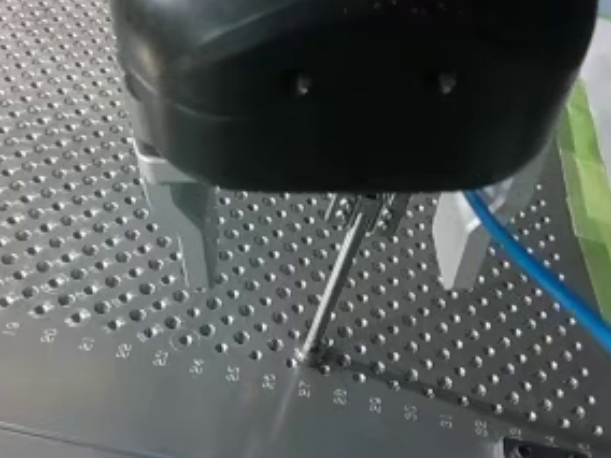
How far into the scene is pixel (x=498, y=252), counting from the camera? Report lengths in cm. 47.0 cm
Camera distance of pixel (x=270, y=446)? Report lengths in cm. 32.6 cm
Please tell me the depth of pixel (x=487, y=373) as seen from the camera. Report lengths in cm. 39.0 cm
What distance is pixel (x=364, y=426) from the camera at? Report lengths in cm. 34.6 cm
Please report the distance between the lens and pixel (x=218, y=390). Report lengths in cm. 34.2 cm
